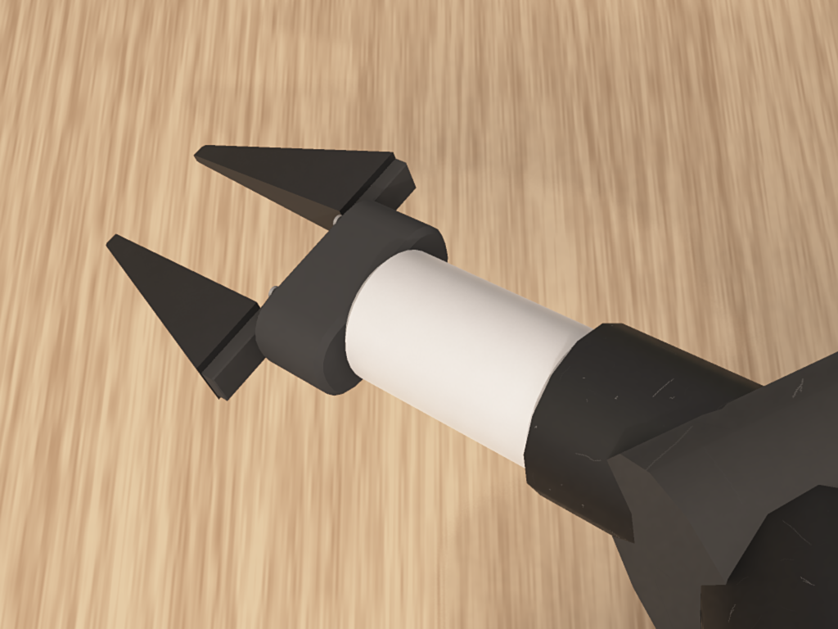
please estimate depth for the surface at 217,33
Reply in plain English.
It's roughly 655 mm from the lens.

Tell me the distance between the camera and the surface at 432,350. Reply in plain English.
354 mm, roughly.

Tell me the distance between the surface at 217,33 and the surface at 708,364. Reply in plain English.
roughly 412 mm

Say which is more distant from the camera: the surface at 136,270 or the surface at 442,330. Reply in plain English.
That's the surface at 136,270.

